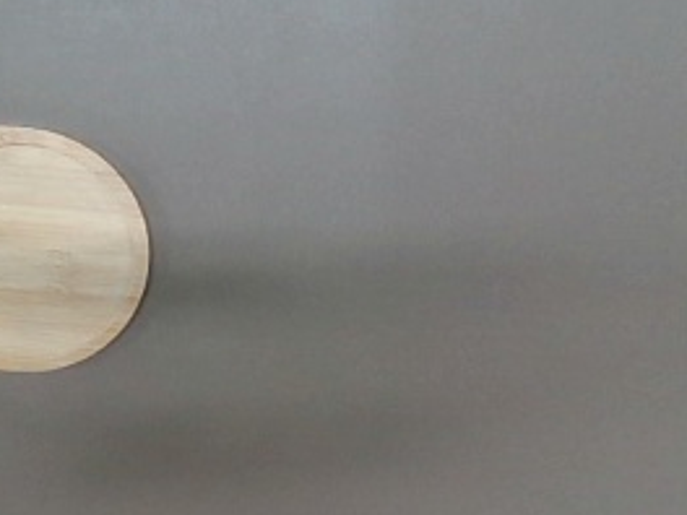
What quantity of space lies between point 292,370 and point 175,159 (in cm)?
13.7

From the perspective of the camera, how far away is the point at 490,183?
0.573 metres

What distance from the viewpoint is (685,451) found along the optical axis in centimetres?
61.3

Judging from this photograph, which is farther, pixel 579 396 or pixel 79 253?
pixel 579 396

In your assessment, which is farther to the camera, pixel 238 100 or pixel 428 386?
pixel 428 386

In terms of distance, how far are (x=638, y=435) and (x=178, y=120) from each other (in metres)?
0.327

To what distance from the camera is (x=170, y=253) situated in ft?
1.846

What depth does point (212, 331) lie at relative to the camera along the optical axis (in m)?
0.573

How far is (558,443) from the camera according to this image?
0.604m

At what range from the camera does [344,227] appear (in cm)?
56.9

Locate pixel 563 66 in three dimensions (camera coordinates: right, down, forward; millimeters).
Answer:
(119, -103, 565)

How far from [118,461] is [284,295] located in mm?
140

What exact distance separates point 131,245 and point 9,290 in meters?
0.073

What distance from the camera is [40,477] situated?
579 millimetres

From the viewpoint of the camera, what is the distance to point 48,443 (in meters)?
0.576

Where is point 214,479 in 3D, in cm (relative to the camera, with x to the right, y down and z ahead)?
(-7.7, 13.2, 58.9)

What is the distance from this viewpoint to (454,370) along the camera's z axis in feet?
1.936

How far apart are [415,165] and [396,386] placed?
0.128 metres

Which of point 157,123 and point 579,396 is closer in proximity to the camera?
point 157,123

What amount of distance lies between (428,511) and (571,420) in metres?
0.101

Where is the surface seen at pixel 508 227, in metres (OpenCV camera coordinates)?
(0.092, -0.016, 0.578)
